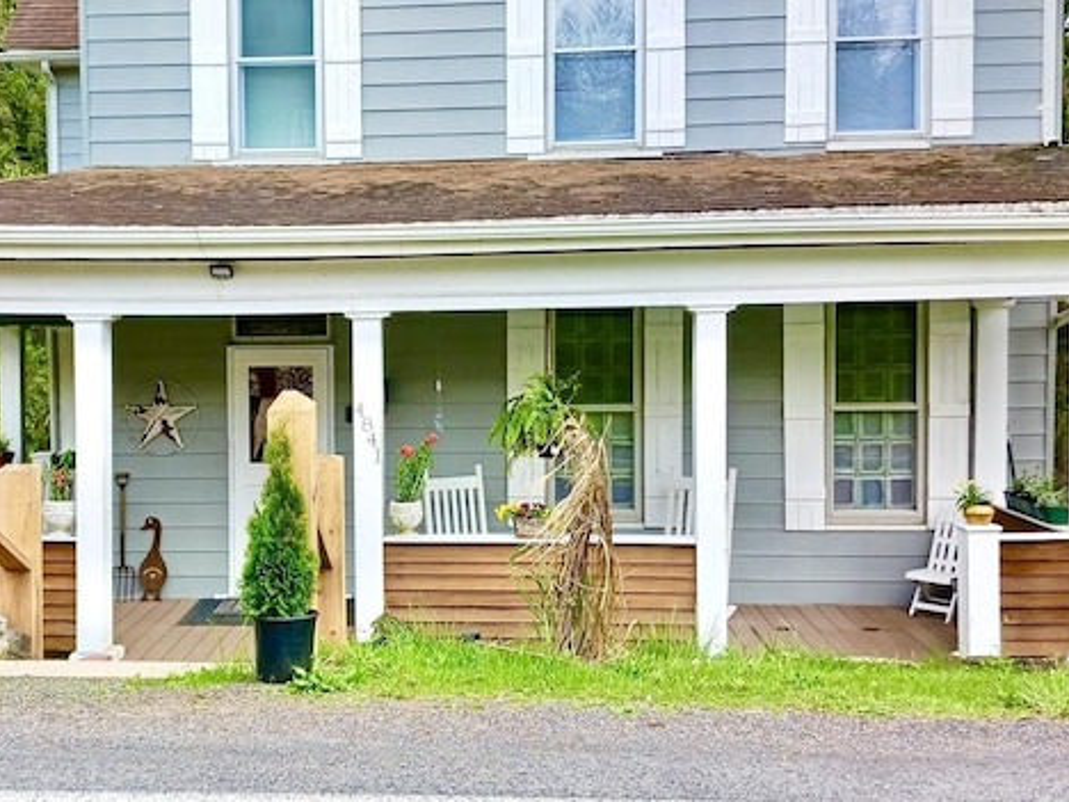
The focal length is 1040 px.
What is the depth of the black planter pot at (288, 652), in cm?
491.4
